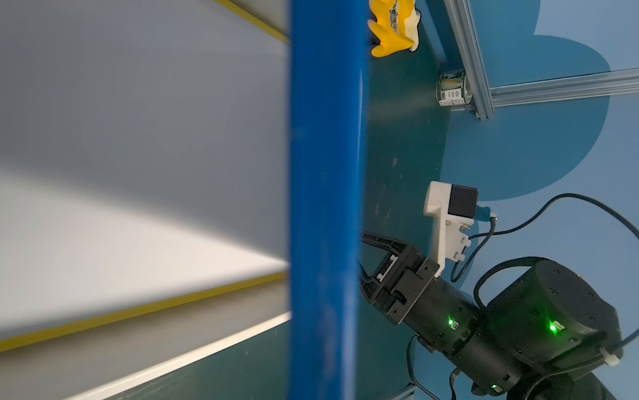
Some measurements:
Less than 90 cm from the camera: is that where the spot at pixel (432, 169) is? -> Yes
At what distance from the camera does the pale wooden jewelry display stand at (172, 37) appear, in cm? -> Pale wooden jewelry display stand not visible
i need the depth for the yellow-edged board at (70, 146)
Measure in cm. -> 18.3
